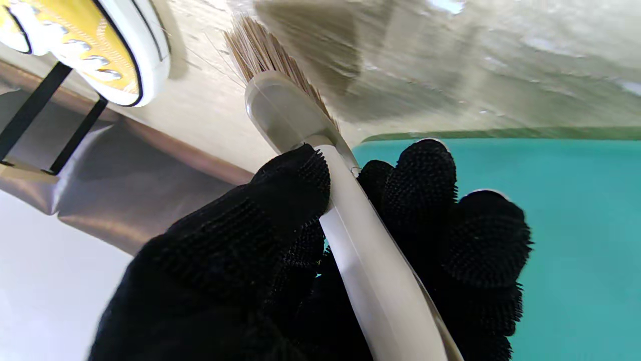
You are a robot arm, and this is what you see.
From the camera's point of view, how much farther is the surface at (23, 244) than the surface at (519, 125)?
1. 29.5 cm
2. 15.2 cm
Answer: 1
The surface at (394, 100) vs the surface at (51, 177): is the first one nearer the camera?
1. No
2. Yes
Answer: 2
how far is the surface at (51, 177) from the surface at (519, 125) in real life
1. 56.5 cm
2. 112.6 cm
3. 28.4 cm
Answer: 1
